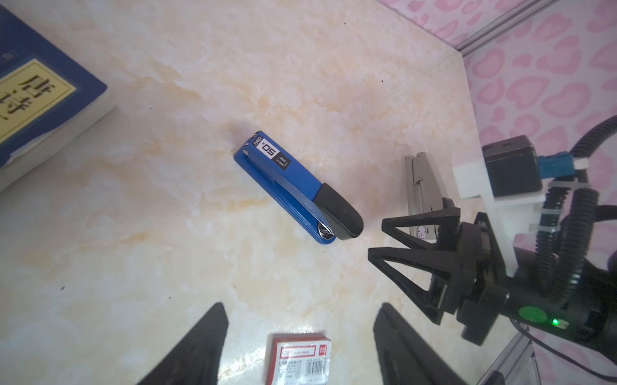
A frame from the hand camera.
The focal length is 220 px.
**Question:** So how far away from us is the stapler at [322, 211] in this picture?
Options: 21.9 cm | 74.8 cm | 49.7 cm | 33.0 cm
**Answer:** 21.9 cm

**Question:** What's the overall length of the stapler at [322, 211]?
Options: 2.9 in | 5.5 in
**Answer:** 5.5 in

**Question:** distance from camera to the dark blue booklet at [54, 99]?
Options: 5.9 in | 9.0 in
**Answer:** 5.9 in

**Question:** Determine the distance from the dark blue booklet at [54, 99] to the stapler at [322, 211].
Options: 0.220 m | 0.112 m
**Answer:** 0.220 m

